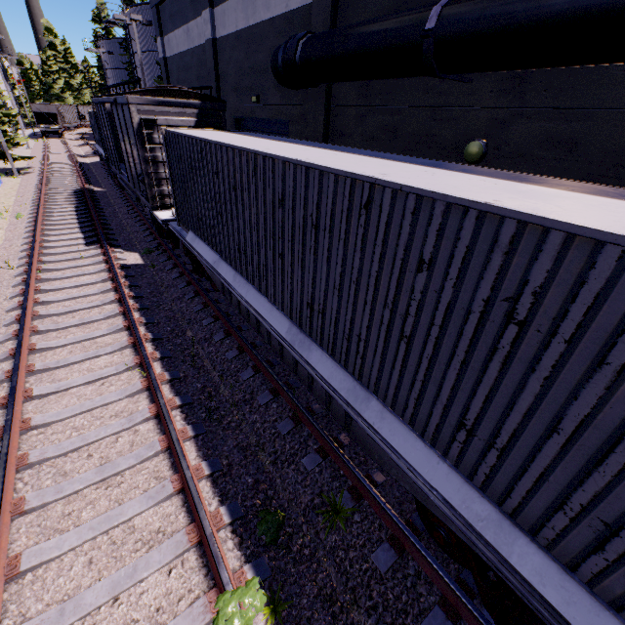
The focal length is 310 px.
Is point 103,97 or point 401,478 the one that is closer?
point 401,478

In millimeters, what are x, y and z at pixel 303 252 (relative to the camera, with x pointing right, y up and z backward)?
(-129, 833, -4336)

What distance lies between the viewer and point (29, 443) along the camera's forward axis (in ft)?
16.2

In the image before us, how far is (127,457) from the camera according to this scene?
4.77 m

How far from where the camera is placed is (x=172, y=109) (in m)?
10.0

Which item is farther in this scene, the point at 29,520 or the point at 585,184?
the point at 29,520

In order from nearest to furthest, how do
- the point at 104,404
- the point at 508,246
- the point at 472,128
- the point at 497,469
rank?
the point at 508,246, the point at 497,469, the point at 104,404, the point at 472,128

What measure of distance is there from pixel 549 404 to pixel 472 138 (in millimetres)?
6365

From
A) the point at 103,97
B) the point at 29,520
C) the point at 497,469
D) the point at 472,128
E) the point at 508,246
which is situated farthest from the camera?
the point at 103,97

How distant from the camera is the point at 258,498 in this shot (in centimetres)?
446

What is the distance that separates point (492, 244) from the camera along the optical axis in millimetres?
2244

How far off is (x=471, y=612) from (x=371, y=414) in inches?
90.1

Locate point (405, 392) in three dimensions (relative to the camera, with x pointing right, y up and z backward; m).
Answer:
(1.02, -0.87, -3.42)

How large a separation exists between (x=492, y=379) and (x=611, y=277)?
1070 mm

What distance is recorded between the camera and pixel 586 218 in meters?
2.00

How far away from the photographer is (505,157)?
6.18 m

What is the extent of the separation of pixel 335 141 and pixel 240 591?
10751 millimetres

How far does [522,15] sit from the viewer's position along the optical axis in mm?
4242

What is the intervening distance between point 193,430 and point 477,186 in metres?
5.23

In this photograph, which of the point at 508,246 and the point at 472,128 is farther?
the point at 472,128

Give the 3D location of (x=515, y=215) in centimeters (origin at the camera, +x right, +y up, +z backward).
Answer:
(134, 64, -206)

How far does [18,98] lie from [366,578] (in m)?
90.5

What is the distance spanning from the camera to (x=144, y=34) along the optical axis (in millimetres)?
27109
